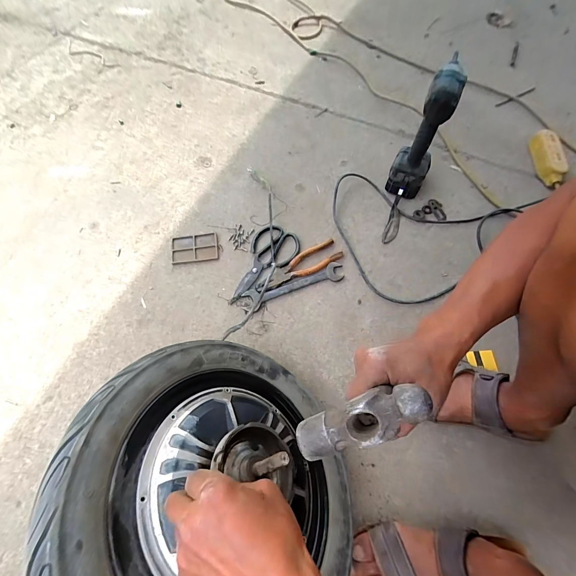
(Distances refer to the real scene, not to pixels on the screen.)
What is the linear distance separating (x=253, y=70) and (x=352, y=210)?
1.465 ft

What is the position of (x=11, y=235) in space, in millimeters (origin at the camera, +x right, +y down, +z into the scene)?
(-592, -112, 652)

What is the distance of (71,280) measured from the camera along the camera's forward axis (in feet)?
2.00

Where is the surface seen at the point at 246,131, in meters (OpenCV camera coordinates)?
(-0.102, -0.387, 0.751)

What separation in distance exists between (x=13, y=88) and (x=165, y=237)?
2.147ft

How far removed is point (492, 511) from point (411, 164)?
618 millimetres

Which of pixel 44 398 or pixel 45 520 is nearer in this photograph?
pixel 45 520

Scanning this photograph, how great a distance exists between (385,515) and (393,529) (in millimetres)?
32

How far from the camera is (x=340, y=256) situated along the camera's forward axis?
63.7 cm

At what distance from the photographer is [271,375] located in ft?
1.53

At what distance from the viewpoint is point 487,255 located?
34.7 centimetres

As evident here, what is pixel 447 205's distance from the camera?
2.227ft

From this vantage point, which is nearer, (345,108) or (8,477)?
(8,477)

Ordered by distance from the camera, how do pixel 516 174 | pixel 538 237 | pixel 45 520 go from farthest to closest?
1. pixel 516 174
2. pixel 538 237
3. pixel 45 520

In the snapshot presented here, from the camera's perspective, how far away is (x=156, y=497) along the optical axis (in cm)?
29.1

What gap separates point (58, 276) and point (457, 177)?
0.89m

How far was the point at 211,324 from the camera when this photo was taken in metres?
0.59

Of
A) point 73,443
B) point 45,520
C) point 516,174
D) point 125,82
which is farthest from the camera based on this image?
point 125,82

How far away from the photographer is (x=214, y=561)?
0.22 metres

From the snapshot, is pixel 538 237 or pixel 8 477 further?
pixel 8 477

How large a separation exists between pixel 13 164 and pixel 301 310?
77.1cm

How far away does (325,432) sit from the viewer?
0.797 ft

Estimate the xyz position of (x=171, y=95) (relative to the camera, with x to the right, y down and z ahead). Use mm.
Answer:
(-300, -496, 782)
